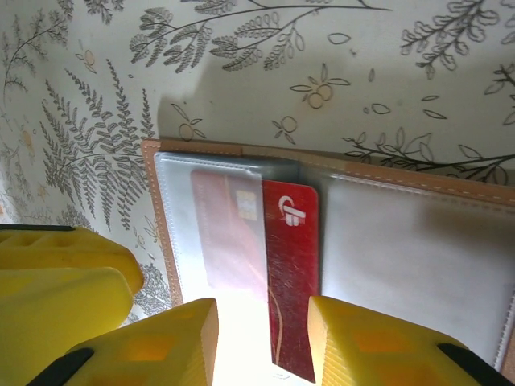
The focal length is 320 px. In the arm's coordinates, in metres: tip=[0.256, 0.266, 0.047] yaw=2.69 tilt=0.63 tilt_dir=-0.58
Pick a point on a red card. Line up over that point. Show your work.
Red card: at (291, 274)
Spot straight below the gripper: (307, 268)
Error right in the image ≈ -0.007 m
Error up in the image ≈ -0.006 m
Image right, in the arm's axes = (cos(yaw), sin(yaw)) = (cos(2.69), sin(2.69)) = (-0.900, 0.436)
Image up, in the arm's axes = (-sin(yaw), cos(yaw)) = (-0.436, -0.900)
Move = error right · image right + error up · image up = -0.007 · (-0.900, 0.436) + (-0.006) · (-0.436, -0.900) = (0.009, 0.002) m
New position = tip + move = (0.256, 0.266) + (0.009, 0.002) = (0.265, 0.268) m
Distance to move = √(0.009² + 0.002²) = 0.009 m
Lined up before moving (within 0.02 m)? 0.009 < 0.02, so yes
